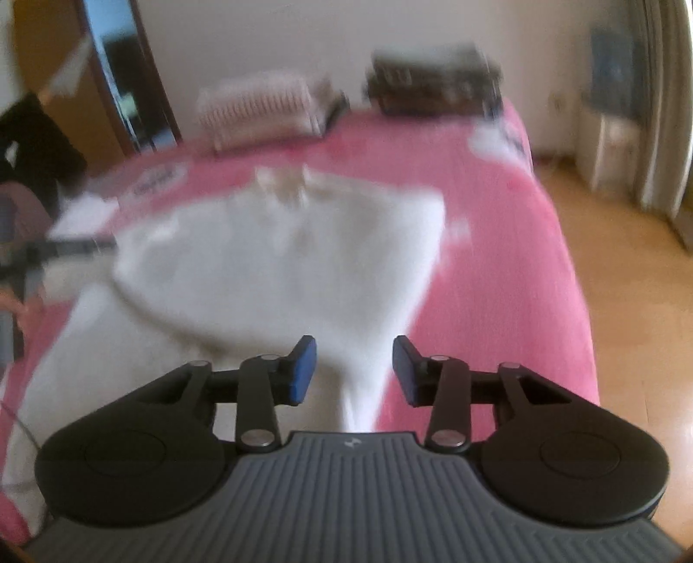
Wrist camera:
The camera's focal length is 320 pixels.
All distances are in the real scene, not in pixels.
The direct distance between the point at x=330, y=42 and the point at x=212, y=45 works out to 71.4cm.
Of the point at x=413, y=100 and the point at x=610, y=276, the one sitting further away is the point at x=610, y=276.
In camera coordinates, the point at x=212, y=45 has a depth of 138.3cm.
